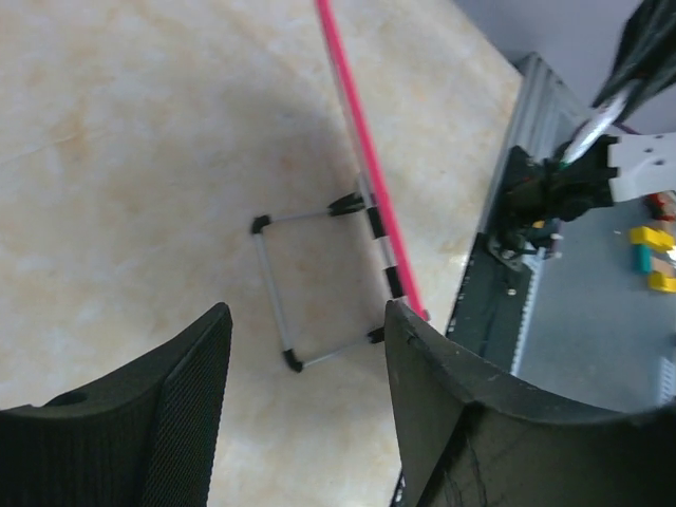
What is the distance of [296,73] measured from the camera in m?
0.525

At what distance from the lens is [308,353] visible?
18.25 inches

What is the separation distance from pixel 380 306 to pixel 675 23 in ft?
1.147

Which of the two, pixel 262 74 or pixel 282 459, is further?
pixel 262 74

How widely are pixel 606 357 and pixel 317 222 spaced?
0.544m

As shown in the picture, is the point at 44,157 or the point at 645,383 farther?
the point at 645,383

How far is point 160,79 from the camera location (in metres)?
0.433

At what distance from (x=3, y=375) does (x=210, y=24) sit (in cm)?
38.6

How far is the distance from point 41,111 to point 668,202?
106.2 centimetres

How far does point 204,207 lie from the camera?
432 mm

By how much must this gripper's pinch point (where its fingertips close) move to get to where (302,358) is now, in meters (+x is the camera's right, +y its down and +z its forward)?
(-0.026, 0.086, 0.310)

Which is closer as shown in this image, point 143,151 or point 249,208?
point 143,151

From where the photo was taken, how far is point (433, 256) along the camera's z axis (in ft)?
1.930

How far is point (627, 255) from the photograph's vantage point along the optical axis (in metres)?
0.842

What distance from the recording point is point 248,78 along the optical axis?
48.8cm

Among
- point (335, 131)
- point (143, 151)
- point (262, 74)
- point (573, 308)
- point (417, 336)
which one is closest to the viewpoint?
point (417, 336)

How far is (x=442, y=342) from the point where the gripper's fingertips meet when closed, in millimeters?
54

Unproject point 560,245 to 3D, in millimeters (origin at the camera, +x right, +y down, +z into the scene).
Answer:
(348, -12, 737)

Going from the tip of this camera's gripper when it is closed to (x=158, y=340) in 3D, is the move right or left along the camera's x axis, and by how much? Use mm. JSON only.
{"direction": "left", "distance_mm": 146}

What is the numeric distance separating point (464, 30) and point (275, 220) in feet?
1.578

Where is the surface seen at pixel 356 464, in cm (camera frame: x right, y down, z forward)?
(1.8, 21.7, 47.0)

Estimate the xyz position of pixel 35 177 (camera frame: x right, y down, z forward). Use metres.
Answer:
(-0.249, -0.062, 0.357)

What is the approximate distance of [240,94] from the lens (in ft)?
1.570

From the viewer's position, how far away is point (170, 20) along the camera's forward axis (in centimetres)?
45.2

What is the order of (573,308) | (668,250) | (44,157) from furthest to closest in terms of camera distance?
(668,250)
(573,308)
(44,157)

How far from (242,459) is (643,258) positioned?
79.3cm

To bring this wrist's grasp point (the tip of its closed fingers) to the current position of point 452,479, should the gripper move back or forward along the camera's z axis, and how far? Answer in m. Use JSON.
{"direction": "back", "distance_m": 0.071}
